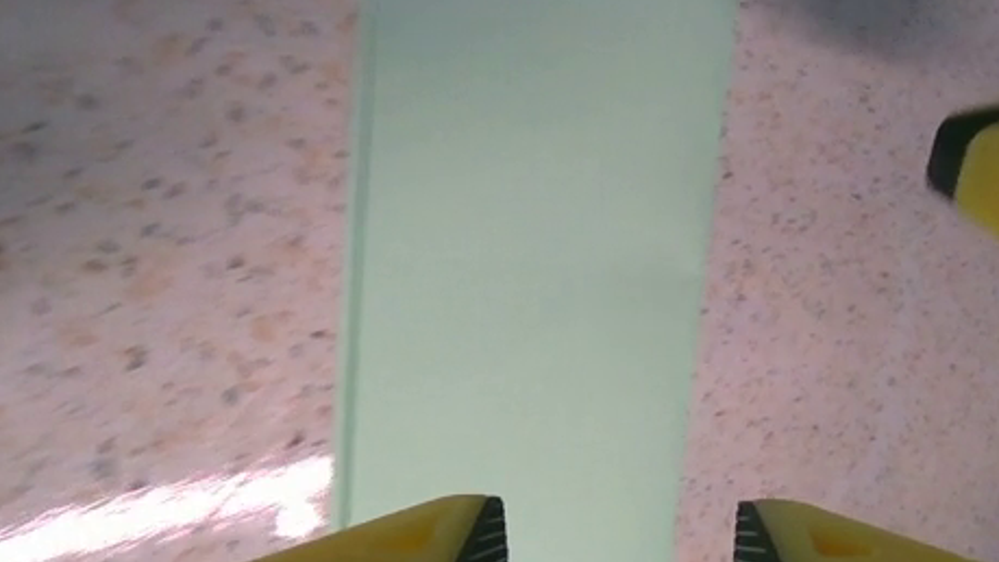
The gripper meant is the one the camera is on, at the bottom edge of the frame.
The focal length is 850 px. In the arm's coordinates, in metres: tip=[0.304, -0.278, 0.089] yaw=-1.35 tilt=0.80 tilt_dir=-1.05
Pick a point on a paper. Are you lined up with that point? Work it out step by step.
Paper: pixel (549, 7)
Going straight down, the gripper lands at: (304, 337)
Gap right in the image ≈ 0.056 m
Gap up in the image ≈ 0.056 m
Image right, in the arm's axes = (cos(yaw), sin(yaw)) = (cos(-1.35), sin(-1.35)) = (0.219, -0.976)
Image up, in the arm's axes = (-sin(yaw), cos(yaw)) = (0.976, 0.219)
Move = gap right × image right + gap up × image up = 0.056 × (0.219, -0.976) + 0.056 × (0.976, 0.219) = (0.067, -0.042) m
Goal = tip + move = (0.304, -0.278) + (0.067, -0.042) = (0.371, -0.320) m
Distance to move = √(0.067² + (-0.042)²) = 0.079 m
Lined up (within 0.02 m)? 0.079 ≥ 0.02, so no
